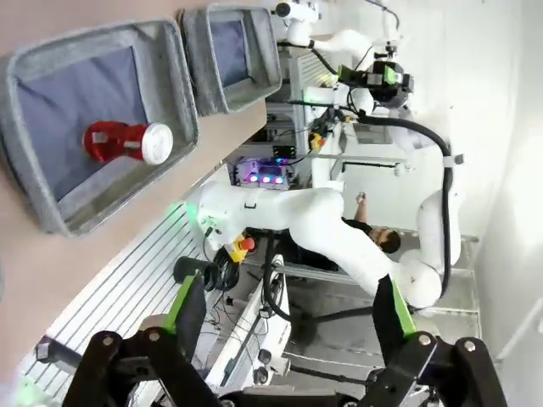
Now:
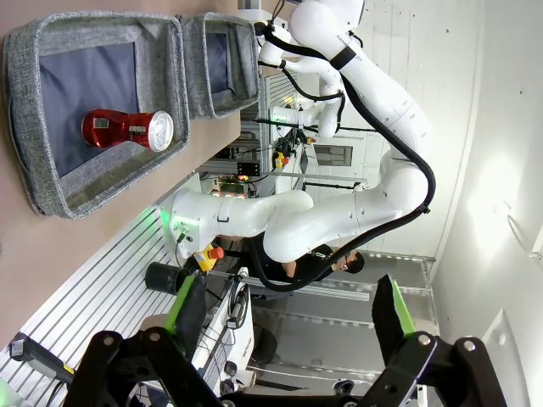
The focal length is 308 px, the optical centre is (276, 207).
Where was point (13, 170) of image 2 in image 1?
[15, 194]
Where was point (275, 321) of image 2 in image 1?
[316, 303]
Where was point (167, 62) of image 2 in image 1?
[169, 63]
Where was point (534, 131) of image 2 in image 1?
out of view
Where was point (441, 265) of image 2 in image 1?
[484, 246]
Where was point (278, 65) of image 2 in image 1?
[307, 45]
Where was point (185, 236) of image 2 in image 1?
[213, 229]
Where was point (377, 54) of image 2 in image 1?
[414, 28]
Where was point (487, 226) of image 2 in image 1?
[529, 207]
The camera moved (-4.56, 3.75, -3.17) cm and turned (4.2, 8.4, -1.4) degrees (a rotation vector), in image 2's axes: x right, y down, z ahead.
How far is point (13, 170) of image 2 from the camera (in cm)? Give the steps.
Same point in image 1: (15, 194)
Lens distortion: too large to triangulate
Depth by eye: about 25.3 cm
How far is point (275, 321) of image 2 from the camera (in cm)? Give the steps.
Same point in image 1: (316, 303)
Lens distortion: too large to triangulate
Depth by eye: about 324.6 cm
